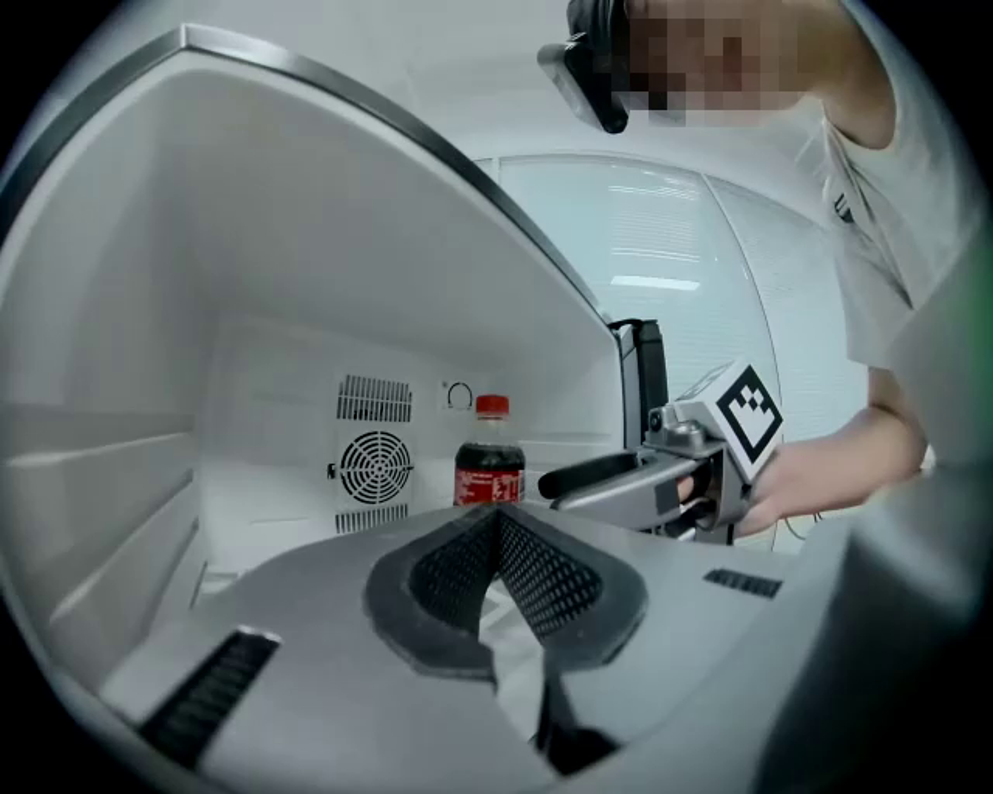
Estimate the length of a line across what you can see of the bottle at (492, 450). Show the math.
True span ~ 5.2 cm
Edge pixels: (458, 450), (520, 450)
Span in the image = 520 - 458 = 62 px
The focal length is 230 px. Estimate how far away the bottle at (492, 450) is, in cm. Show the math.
Depth = focal length * true span / span in the image = 230 * 5.2 / 62 = 19.3 cm
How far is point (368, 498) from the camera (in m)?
0.223
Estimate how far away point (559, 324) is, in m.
0.211
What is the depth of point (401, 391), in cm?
26.8
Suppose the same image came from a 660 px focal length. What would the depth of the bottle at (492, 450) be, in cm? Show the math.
Depth = focal length * true span / span in the image = 660 * 5.2 / 62 = 55.4 cm
